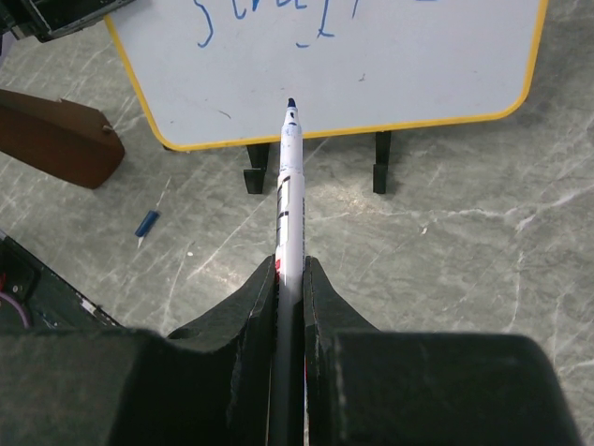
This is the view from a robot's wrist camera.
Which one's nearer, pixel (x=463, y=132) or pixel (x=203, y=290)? Pixel (x=463, y=132).
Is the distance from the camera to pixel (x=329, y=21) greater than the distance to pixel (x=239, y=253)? No.
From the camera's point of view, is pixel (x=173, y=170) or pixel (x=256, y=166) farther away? Pixel (x=173, y=170).
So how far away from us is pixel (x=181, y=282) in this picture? Approximately 47.9cm.
